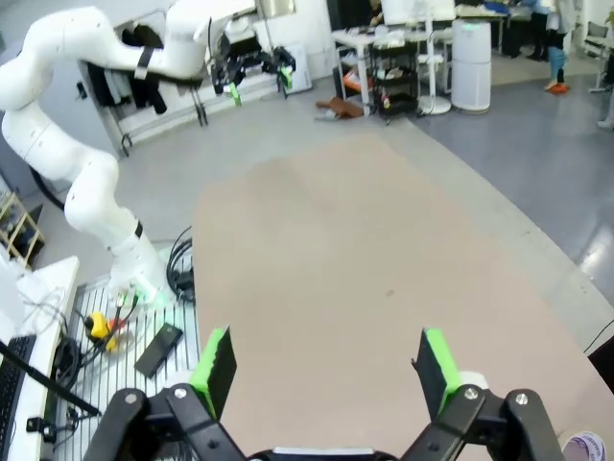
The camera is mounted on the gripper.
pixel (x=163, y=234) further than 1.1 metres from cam yes
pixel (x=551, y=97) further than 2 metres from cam yes
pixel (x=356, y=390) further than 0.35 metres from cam yes
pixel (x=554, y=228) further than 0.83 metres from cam yes
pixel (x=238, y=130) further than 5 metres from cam no
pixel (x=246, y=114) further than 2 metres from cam yes
